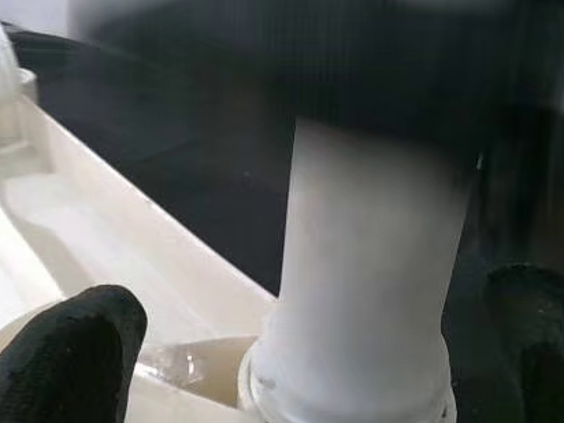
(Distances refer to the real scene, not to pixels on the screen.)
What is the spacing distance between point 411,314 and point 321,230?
0.086 feet

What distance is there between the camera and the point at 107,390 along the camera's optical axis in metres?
0.08

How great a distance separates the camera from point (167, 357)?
6.31 inches

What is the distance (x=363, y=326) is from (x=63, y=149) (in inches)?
9.50

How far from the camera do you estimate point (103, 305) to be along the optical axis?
0.289 ft

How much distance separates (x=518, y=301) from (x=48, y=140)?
0.30m

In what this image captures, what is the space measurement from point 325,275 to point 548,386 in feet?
0.15

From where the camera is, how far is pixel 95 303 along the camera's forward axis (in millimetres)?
88

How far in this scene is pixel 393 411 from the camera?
0.399 ft

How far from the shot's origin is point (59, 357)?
7.0cm

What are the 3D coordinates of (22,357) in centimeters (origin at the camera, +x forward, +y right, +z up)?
(6.8, -3.2, -1.8)

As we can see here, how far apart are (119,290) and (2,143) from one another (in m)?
0.29

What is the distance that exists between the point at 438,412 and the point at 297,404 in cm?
3.3

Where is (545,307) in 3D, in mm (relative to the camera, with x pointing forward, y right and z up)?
(79, 37, -14)

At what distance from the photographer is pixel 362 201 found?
0.10 m

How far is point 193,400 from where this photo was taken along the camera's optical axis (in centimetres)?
13.9

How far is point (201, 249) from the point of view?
0.680ft

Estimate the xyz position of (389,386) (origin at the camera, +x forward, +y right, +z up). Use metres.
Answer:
(0.120, 0.023, -0.038)
